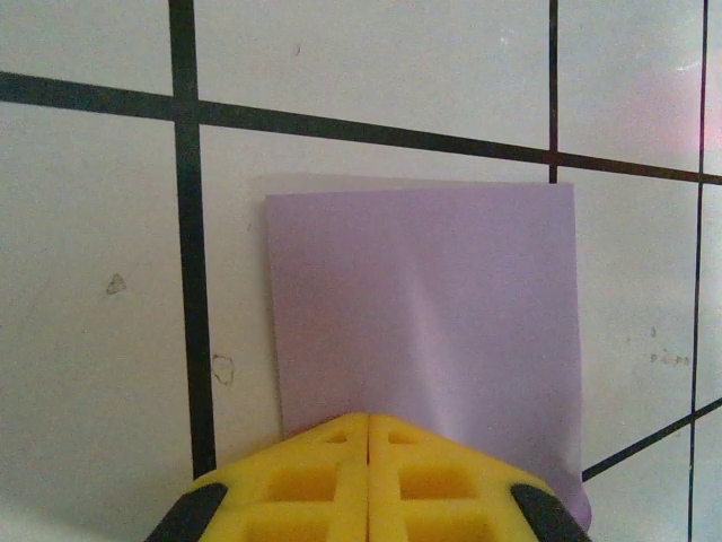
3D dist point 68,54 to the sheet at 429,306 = 3.2 in
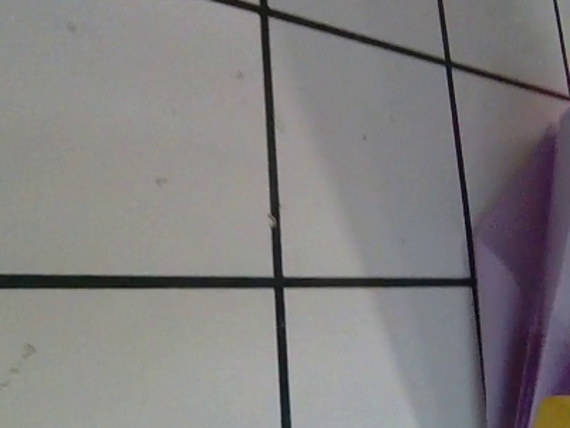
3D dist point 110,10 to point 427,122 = 5.5 in
